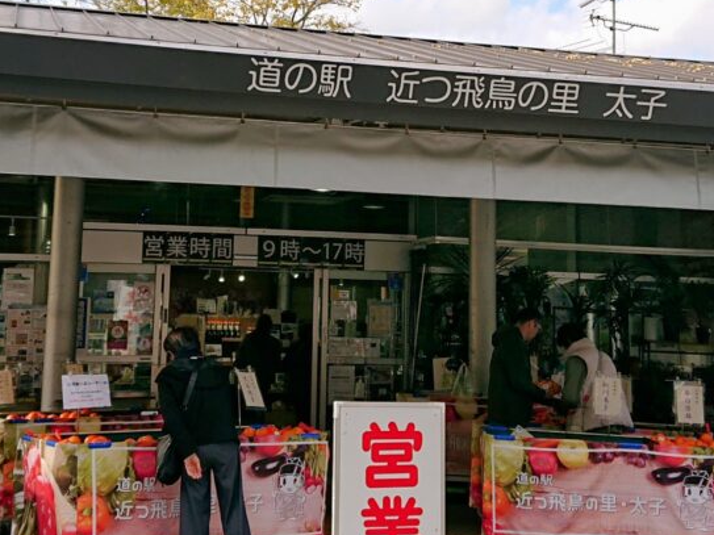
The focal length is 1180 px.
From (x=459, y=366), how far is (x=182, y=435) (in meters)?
5.79

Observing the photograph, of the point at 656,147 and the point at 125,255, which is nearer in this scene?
the point at 656,147

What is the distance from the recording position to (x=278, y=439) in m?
8.84

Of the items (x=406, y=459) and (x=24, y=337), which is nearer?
(x=406, y=459)

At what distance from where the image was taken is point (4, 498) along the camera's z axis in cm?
971

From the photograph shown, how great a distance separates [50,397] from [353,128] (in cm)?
448

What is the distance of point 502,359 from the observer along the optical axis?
33.0 feet

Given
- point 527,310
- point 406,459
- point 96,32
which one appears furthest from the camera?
point 527,310

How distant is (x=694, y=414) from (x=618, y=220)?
178 inches

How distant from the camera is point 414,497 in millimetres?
6076

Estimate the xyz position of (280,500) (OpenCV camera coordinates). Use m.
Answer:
(-0.57, 1.70, 8.83)

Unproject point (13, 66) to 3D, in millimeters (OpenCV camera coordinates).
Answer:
(-2013, -1179, 6780)

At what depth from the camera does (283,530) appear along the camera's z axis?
883 centimetres

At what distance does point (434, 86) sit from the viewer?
7514mm

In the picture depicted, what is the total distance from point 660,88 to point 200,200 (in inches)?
262

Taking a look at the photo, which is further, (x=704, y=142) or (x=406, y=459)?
(x=704, y=142)

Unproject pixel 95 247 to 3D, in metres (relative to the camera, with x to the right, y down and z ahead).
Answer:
(-2.87, -0.22, 12.83)

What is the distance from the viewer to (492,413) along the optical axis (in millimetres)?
10128

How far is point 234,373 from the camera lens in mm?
9042

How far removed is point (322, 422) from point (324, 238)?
2.12 meters

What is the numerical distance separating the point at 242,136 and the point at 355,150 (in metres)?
0.81

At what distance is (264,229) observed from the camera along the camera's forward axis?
44.1 feet

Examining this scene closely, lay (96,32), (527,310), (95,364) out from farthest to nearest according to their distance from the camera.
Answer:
(95,364)
(527,310)
(96,32)
